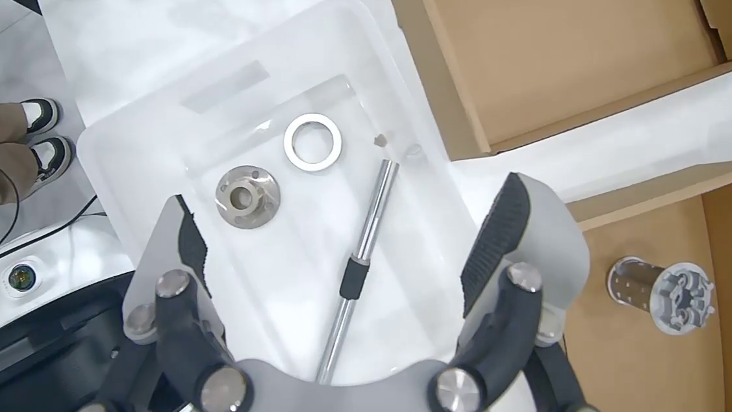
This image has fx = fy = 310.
The round flange — how wide is it in reality? To fit around the round flange, the fingers should spread 5 cm.
How far from the round flange at column 266, row 194 is the black collar at column 354, row 279? Measured in 3D, the distance from the black collar to the round flange is 10 cm.
Range to the round flange? The round flange lies at roughly 27 cm from the camera.
What's the range from the camera to the black collar? Relative to the camera, the black collar sits at a depth of 26 cm.
